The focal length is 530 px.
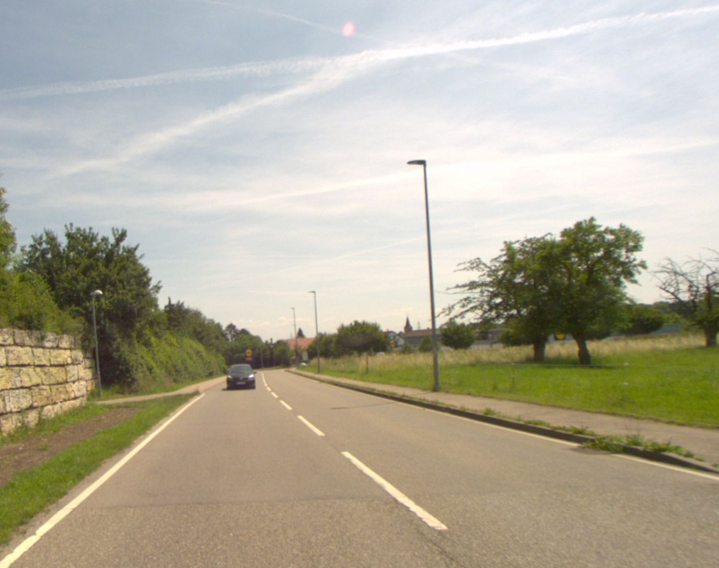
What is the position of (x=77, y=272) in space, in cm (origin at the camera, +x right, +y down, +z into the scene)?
(-1334, -75, 2273)

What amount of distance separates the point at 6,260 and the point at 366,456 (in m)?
8.72

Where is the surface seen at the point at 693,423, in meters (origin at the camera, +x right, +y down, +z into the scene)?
(5.42, 2.49, 10.54)

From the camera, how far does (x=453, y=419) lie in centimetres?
1401

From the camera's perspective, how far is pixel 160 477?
6940 millimetres

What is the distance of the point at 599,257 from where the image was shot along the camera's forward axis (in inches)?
1400

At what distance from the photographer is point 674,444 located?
9.25 metres

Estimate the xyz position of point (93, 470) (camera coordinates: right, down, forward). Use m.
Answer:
(-4.11, 2.85, 7.15)

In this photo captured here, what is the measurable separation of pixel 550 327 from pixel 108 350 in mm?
22615

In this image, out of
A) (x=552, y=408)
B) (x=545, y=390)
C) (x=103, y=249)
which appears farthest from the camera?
(x=103, y=249)

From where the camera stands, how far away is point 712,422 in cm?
1027

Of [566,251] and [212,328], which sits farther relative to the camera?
[212,328]

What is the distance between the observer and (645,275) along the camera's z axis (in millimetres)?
29750

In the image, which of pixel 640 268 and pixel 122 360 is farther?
pixel 640 268

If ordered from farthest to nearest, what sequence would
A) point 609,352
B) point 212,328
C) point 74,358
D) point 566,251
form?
point 212,328
point 609,352
point 566,251
point 74,358

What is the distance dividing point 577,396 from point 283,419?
7.61 m

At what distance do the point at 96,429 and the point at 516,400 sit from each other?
11.4 m

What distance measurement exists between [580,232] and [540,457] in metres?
22.7

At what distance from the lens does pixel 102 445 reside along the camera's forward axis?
364 inches

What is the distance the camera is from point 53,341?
13402 mm

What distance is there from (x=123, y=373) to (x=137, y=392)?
3.86ft

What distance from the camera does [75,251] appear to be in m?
24.9

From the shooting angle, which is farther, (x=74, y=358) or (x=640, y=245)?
(x=640, y=245)
